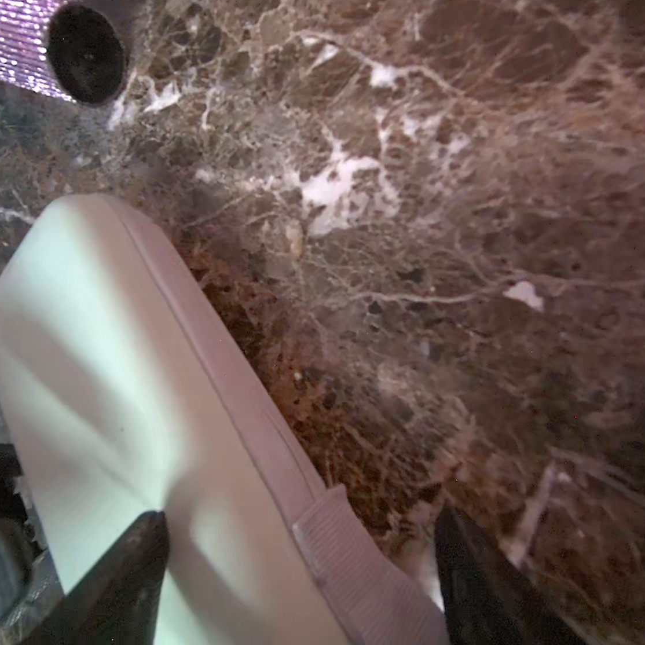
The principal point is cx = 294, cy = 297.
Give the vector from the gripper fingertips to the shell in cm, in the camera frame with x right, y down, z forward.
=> [-5.7, -3.4, 1.4]
